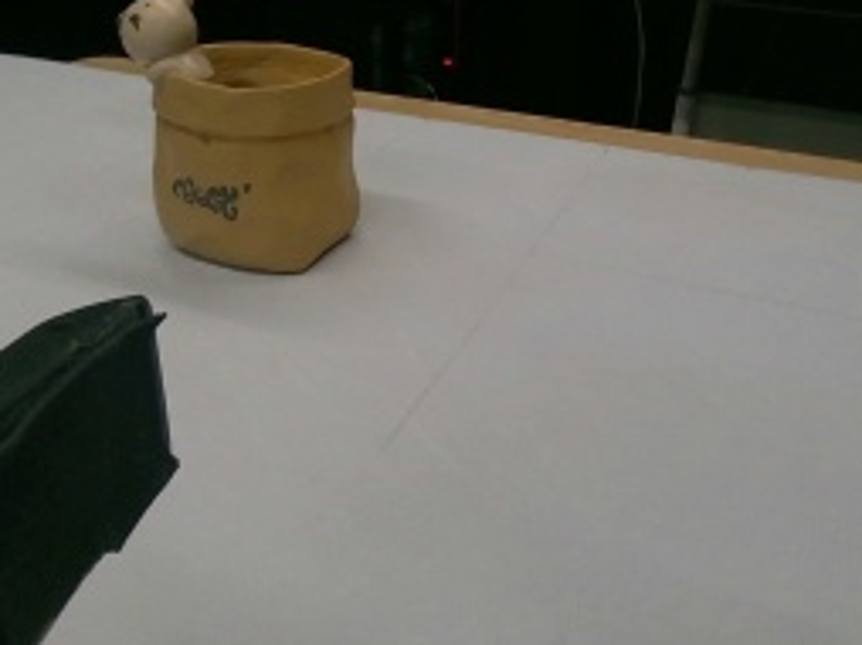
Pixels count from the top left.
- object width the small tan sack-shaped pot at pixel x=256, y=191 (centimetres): 7.6
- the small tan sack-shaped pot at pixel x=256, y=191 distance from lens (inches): 11.1
